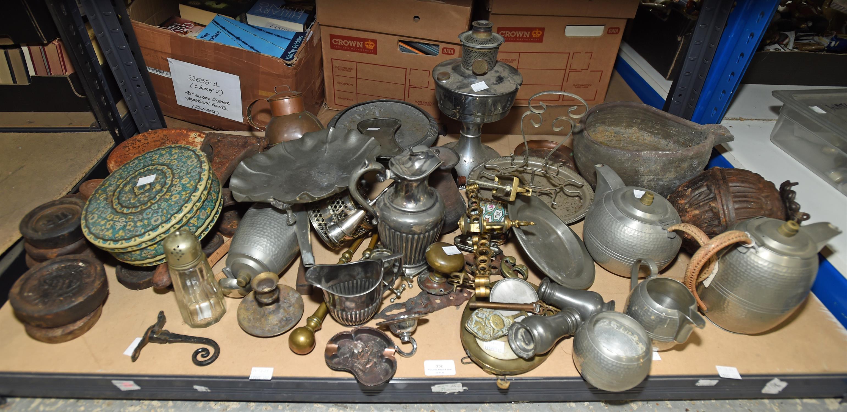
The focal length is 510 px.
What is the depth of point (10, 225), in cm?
90.6
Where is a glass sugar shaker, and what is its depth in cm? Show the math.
Location: (193, 280)
Endpoints: (175, 231), (209, 325)
Apparent size = √((209 − 175)² + (325 − 231)²) = 100 px
Physical size ≈ 15.0 cm
Distance = focal length × physical size / apparent size = 510 × 15.0 / 100 = 76.5 cm
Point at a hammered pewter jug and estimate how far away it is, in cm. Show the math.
Location: (758, 272)
Endpoints: (700, 308), (834, 227)
Apparent size = √((834 − 700)² + (308 − 227)²) = 157 px
Physical size ≈ 22.3 cm
Distance = focal length × physical size / apparent size = 510 × 22.3 / 157 = 72.4 cm
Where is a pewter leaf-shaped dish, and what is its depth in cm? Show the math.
Location: (302, 168)
Endpoints: (233, 190), (379, 145)
Apparent size = √((379 − 233)² + (190 − 145)²) = 153 px
Physical size ≈ 26.0 cm
Distance = focal length × physical size / apparent size = 510 × 26.0 / 153 = 86.7 cm
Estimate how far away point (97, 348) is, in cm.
76.8
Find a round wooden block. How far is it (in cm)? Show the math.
Location: (59, 291)
Endpoints: (12, 307), (105, 275)
Apparent size = √((105 − 12)² + (307 − 275)²) = 98 px
Physical size ≈ 14.8 cm
Distance = focal length × physical size / apparent size = 510 × 14.8 / 98 = 77.0 cm
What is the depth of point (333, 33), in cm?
110.7
